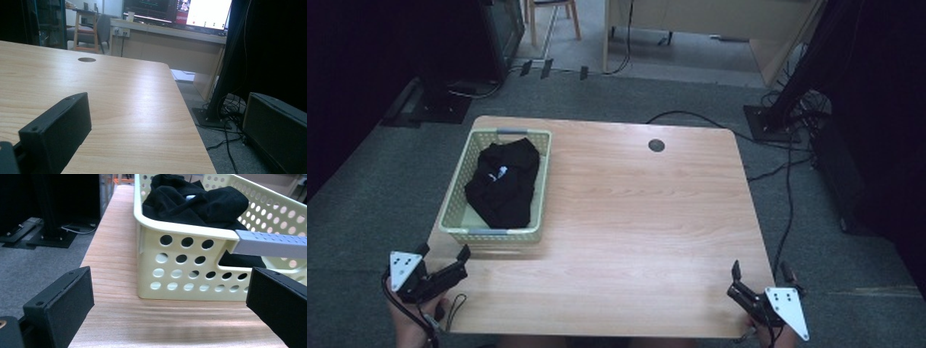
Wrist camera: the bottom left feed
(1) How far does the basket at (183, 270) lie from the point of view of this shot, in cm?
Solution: 13.2cm
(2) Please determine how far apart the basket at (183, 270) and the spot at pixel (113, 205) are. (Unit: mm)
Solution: 258mm
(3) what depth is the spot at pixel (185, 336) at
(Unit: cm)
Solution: 13.3cm
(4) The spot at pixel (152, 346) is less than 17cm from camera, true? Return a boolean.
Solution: true
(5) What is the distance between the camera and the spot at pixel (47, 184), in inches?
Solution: 43.0in
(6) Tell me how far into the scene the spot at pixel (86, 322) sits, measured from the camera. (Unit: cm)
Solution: 13.1cm
